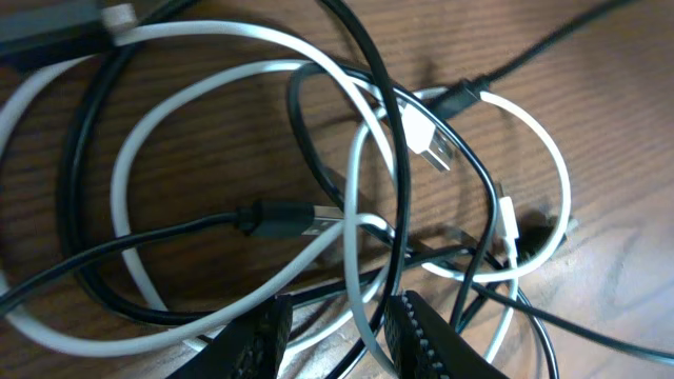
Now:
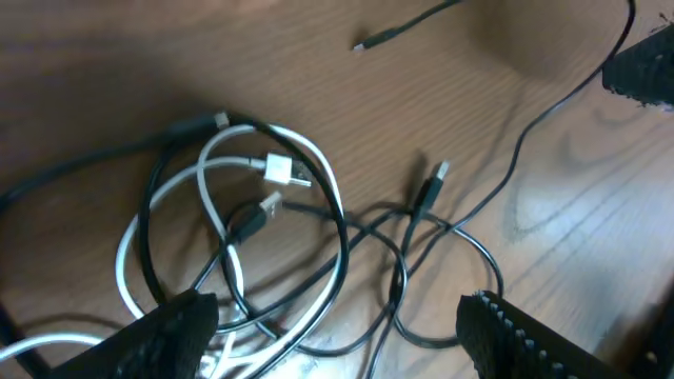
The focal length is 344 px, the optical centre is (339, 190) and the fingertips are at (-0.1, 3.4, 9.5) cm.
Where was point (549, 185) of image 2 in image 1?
[658, 257]
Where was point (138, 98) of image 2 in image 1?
out of view
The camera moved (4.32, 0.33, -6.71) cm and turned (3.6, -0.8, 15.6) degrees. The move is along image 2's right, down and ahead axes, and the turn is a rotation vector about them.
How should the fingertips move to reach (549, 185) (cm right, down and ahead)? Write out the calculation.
In image 1: (658, 257)
Lens distortion: small
Without the rotation = (658, 257) rotated by (-3.6, 0.8, -15.6) degrees = (678, 189)
Parallax in x = 678 - 549 = 129 px
Pixels from centre = 678 - 339 = 339 px
Depth = (focal length × move right - pixels from centre × move ahead) / parallax = (344 × 4.32 - 339 × (-6.71)) / 129 = (1486.08 - (-2274.69)) / 129 = 3760.77 / 129 = 29.2 cm
Right of the camera = (x - centre x) × depth / focal length = (549 - 339) × 29.2 / 344 = 17.8 cm
Down from the camera = (y - centre y) × depth / focal length = (185 - 190) × 29.2 / 344 = -0.4 cm
From the fingertips = (right, down, depth) - fingertips = (17.8, -0.4, 29.2) - (-0.1, 3.4, 9.5) = (17.9, -3.8, 19.7) cm
If I closed now, would that point be between the fingertips? no
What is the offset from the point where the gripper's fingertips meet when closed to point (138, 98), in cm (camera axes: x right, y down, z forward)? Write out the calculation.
In image 1: out of view, so can't triangulate
Depth ≈ 16.3 cm
Right of the camera ≈ -9.7 cm
Down from the camera ≈ -4.4 cm
From the fingertips = (right, down, depth) - fingertips = (-9.7, -4.4, 16.3) - (-0.1, 3.4, 9.5) = (-9.6, -7.8, 6.8) cm
If I closed now, would that point be between the fingertips? no
